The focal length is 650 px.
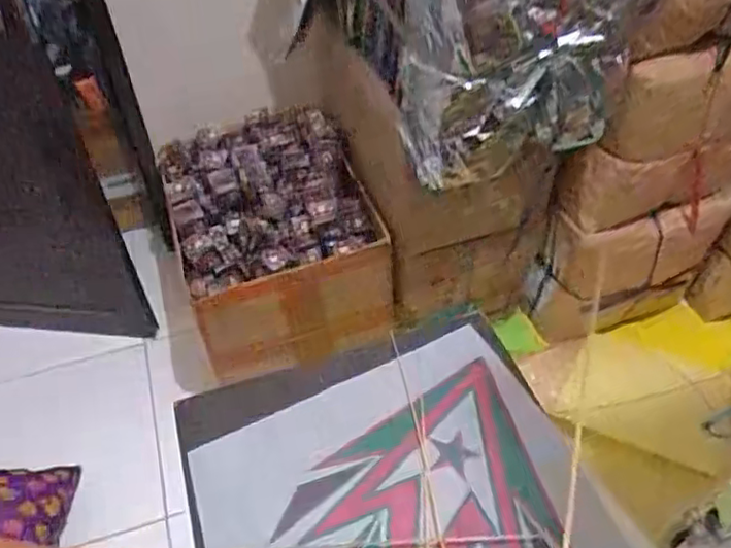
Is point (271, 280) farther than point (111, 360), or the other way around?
point (111, 360)

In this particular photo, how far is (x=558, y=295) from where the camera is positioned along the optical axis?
5.460 feet

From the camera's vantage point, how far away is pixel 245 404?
2.476 feet

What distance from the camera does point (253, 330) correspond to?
1.387 meters

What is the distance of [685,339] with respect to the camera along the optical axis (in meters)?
1.814

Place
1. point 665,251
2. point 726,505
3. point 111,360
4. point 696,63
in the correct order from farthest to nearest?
point 111,360 > point 665,251 > point 696,63 > point 726,505

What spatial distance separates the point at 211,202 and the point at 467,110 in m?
0.670

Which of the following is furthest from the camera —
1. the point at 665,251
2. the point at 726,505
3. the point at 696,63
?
the point at 665,251

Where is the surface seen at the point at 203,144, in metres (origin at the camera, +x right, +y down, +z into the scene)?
(-0.390, -0.311, 1.533)

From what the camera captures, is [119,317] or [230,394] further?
[119,317]

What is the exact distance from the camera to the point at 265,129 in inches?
61.47

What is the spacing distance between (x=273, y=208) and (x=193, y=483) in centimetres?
80.0

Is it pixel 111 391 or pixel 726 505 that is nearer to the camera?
pixel 726 505

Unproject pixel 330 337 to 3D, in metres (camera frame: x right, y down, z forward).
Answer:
(-0.080, 0.142, 1.457)

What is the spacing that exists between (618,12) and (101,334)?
5.013 ft

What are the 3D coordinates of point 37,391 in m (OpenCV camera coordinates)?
(-0.952, 0.343, 1.848)

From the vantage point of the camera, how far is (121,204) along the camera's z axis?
80.94 inches

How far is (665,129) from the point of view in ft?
4.222

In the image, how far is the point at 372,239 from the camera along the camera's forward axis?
4.613 ft

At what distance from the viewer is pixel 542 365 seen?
166.8 cm

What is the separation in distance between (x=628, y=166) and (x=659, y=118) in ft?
0.373

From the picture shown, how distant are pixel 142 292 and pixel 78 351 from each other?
248 mm

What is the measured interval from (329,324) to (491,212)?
16.61 inches
